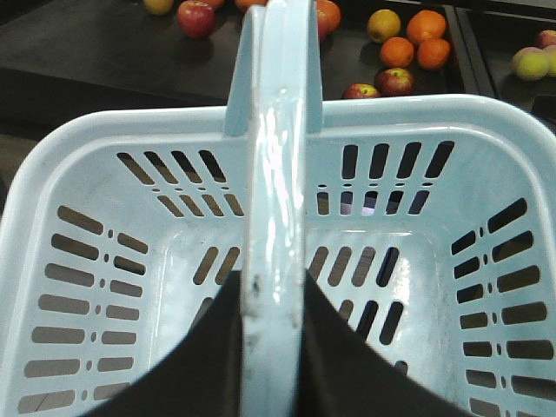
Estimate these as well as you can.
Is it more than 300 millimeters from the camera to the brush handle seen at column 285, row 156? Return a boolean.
I can't tell, because I don't see any brush handle.

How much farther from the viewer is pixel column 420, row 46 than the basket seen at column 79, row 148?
Measured from the camera, pixel column 420, row 46 sits behind the basket seen at column 79, row 148 by 781 millimeters.

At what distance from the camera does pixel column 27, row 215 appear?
In camera coordinates, pixel column 27, row 215 has a depth of 221 millimeters.

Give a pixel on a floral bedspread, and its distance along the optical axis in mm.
I can't find the floral bedspread in this picture.

